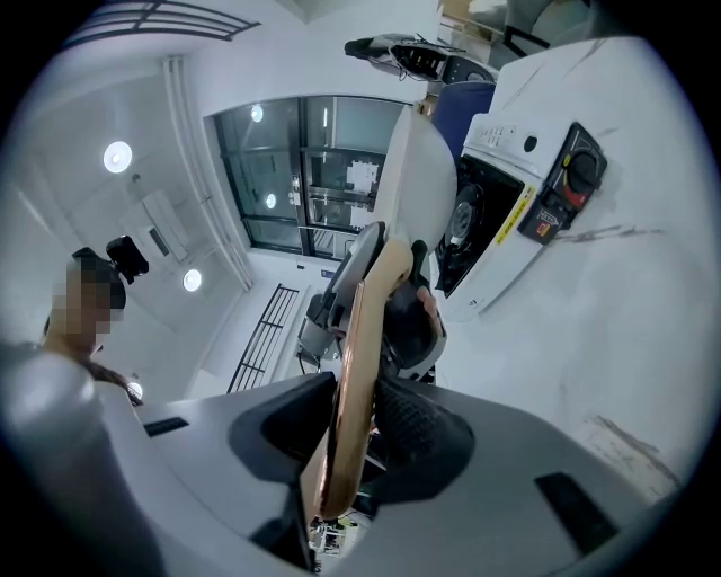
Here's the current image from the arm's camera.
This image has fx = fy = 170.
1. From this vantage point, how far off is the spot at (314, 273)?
Approximately 174 inches.
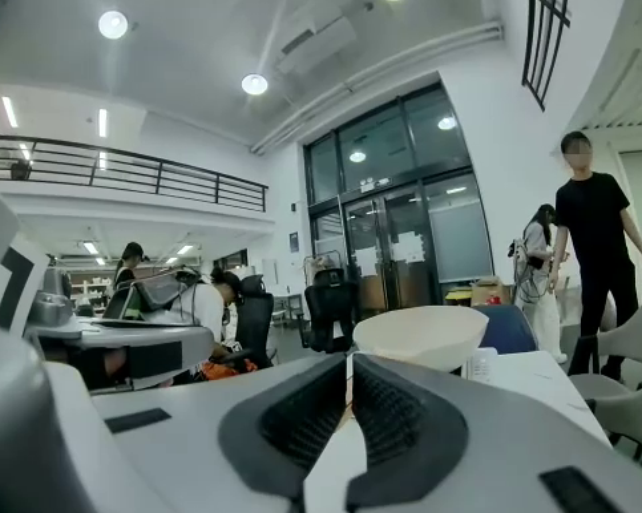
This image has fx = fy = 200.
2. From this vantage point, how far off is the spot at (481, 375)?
Approximately 12 inches.
